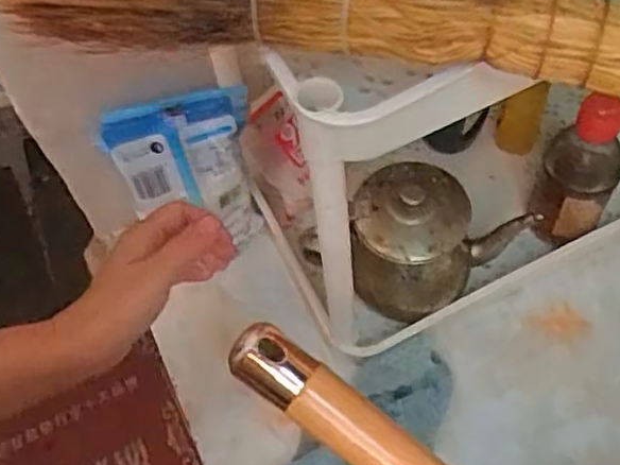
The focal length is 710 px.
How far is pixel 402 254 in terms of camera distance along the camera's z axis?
48.1 centimetres

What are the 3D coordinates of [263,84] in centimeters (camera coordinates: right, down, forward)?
(-3.4, -10.9, 52.0)

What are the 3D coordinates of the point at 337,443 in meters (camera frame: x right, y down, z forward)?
(0.014, 0.106, 0.357)

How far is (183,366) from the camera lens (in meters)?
0.563

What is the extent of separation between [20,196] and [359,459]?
1.419 metres

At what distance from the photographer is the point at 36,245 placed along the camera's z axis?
157.1 centimetres

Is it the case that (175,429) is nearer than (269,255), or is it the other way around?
(269,255)

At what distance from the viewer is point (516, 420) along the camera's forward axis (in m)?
0.525

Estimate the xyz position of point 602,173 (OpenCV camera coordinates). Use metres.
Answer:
(0.216, -0.043, 0.510)

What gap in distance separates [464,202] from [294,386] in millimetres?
199

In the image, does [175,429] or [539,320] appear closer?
[539,320]

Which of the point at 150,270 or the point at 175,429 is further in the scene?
the point at 175,429

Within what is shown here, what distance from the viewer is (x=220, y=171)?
548 millimetres

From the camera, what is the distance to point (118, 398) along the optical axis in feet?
4.233

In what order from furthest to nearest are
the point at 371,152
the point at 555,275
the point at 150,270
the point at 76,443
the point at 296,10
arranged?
the point at 76,443
the point at 555,275
the point at 150,270
the point at 371,152
the point at 296,10

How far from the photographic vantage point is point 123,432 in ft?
4.150

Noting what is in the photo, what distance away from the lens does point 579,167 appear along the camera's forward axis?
20.05 inches

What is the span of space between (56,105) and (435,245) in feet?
0.902

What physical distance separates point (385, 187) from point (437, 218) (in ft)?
0.154

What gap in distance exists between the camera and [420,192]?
0.490 metres

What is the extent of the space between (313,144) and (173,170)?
0.246 metres

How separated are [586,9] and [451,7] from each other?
52mm

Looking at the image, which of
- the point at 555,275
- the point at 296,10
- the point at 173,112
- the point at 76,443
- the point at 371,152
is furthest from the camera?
the point at 76,443
